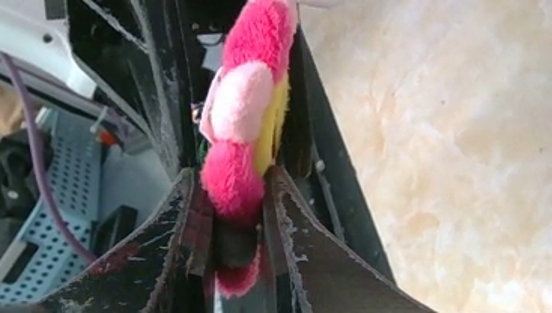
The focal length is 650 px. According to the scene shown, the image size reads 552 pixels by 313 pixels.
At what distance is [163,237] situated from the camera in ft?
0.33

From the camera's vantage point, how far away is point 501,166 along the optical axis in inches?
13.15

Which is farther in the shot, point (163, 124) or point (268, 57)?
point (163, 124)

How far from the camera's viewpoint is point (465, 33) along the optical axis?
1.294ft

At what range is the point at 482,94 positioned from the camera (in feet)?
1.20

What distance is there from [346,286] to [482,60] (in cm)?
32.0

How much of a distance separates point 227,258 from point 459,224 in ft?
0.80

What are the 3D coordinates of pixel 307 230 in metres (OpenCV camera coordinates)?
(0.005, 0.011, 0.103)

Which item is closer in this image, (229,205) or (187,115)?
(229,205)

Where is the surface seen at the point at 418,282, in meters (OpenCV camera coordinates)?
(0.075, 0.065, 0.353)

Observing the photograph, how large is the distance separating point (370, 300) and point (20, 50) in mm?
447

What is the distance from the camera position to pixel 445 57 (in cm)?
40.3

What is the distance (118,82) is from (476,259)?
0.21 metres

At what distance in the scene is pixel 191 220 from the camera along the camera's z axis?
108 mm

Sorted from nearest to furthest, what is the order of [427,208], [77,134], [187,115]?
[187,115]
[427,208]
[77,134]

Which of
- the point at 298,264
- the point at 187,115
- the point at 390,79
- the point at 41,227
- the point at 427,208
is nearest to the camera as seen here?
the point at 298,264

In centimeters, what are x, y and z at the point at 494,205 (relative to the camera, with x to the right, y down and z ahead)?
(10.8, 2.4, 32.9)

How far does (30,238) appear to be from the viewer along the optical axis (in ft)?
2.67

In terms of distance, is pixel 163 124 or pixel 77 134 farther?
pixel 77 134

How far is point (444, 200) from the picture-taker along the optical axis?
0.36 meters

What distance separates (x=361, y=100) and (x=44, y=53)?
23.2 cm

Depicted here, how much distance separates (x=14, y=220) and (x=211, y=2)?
0.73m

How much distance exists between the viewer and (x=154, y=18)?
0.518 ft
